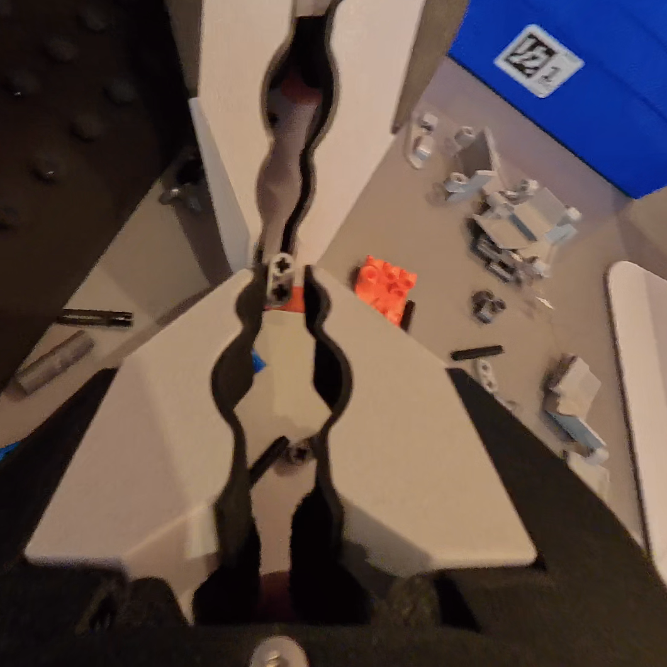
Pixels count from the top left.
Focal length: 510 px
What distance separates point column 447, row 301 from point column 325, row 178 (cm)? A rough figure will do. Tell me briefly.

That's roughly 12 cm.

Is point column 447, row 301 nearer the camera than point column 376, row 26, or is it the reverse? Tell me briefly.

Pretty sure it's point column 376, row 26.

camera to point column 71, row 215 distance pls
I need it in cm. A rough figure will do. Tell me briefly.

I'd say 15 cm.

